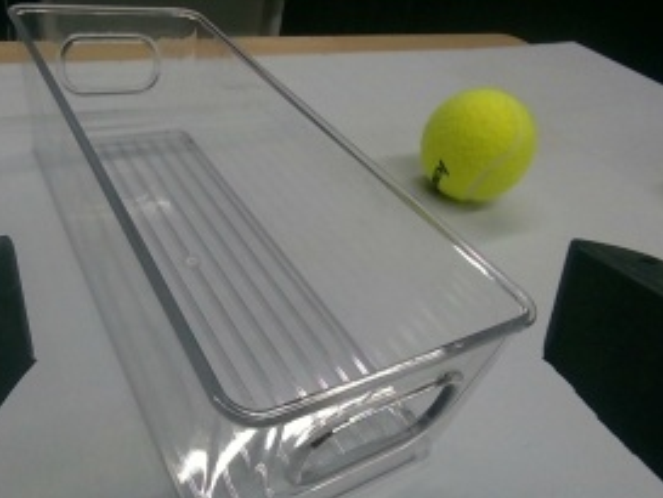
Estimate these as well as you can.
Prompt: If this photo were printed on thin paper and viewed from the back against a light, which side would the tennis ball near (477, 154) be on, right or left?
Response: left

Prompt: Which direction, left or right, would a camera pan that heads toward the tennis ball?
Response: right

